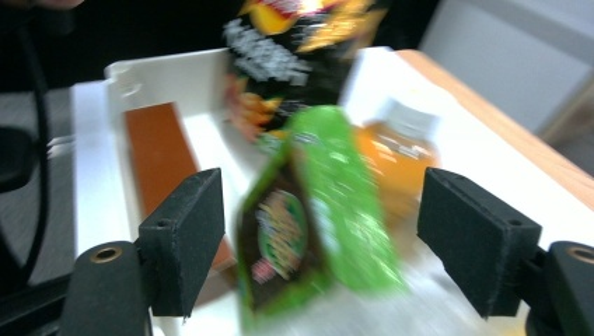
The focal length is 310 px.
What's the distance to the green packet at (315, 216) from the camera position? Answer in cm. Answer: 15.2 centimetres
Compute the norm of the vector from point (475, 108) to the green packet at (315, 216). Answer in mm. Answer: 441 millimetres
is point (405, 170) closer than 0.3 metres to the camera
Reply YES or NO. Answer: YES
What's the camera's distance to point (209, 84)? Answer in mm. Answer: 355 millimetres
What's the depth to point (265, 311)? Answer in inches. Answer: 8.0 inches
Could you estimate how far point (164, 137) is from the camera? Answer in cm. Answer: 27.2 centimetres
